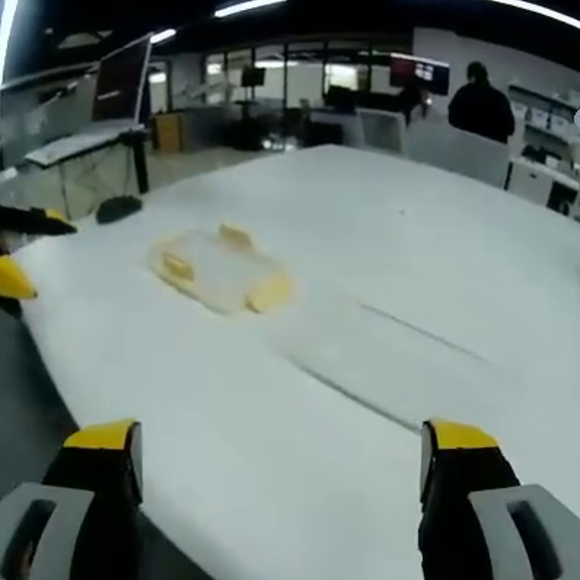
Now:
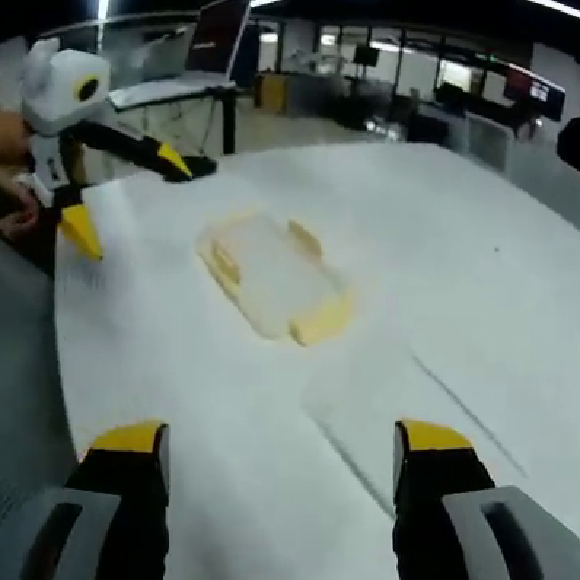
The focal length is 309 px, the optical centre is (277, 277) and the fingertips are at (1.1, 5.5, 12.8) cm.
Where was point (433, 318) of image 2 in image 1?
[365, 273]
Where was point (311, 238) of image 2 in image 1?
[242, 235]
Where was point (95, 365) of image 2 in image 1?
[84, 371]
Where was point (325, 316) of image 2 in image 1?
[271, 289]
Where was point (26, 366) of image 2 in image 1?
[22, 390]
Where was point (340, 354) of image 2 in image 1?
[292, 312]
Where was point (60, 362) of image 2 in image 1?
[52, 378]
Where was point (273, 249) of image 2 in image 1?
[211, 252]
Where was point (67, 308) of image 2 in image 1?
[45, 336]
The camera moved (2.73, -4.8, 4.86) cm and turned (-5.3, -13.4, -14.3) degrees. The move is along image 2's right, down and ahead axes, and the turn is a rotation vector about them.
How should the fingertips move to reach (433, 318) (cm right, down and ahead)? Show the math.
Same point in image 1: (365, 273)
Lens distortion: too large to triangulate
Depth by eye ≈ 29.1 cm
Right of the camera ≈ 16.2 cm
Down from the camera ≈ 4.3 cm
From the fingertips = (right, down, depth) - fingertips = (16.2, 4.3, 29.1) - (1.1, 5.5, 12.8) = (15.1, -1.2, 16.3) cm
Between the fingers? no
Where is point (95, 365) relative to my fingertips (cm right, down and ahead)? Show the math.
Same point in image 1: (84, 371)
Lens distortion: too large to triangulate
Depth by eye ≈ 21.9 cm
Right of the camera ≈ -15.3 cm
Down from the camera ≈ 7.4 cm
From the fingertips = (right, down, depth) - fingertips = (-15.3, 7.4, 21.9) - (1.1, 5.5, 12.8) = (-16.4, 1.9, 9.1) cm
Between the fingers? no
